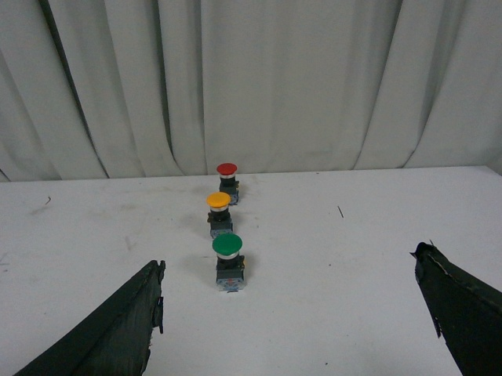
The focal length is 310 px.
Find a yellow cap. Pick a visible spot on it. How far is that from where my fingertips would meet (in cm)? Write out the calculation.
Where the fingertips would meet: at (276, 261), depth ≈ 10.0 cm
Yellow cap: at (218, 199), depth ≈ 48.7 cm
Ahead = object depth − fingertip depth = 48.7 − 10.0 = 38.7 cm
Right of the fingertips ≈ -6.0 cm
Down from the fingertips ≈ -1.1 cm
Distance = √(ahead² + right² + down²) = √(38.7² + (-6.0)² + (-1.1)²) = 39.2 cm
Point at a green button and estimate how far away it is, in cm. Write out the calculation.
Location: (227, 244)
Edge pixels: (212, 244), (241, 244)
Apparent size = 241 − 212 = 29 px
Actual size ≈ 3.7 cm
Distance from the camera = focal length × actual size ÷ apparent size = 310 × 3.7 ÷ 29 = 39.6 cm
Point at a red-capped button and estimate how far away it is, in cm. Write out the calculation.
Location: (225, 168)
Edge pixels: (216, 169), (236, 169)
Apparent size = 236 − 216 = 20 px
Actual size ≈ 3.6 cm
Distance from the camera = focal length × actual size ÷ apparent size = 310 × 3.6 ÷ 20 = 55.8 cm
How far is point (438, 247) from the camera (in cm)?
49.4
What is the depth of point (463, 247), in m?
0.491
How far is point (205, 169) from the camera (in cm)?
70.9
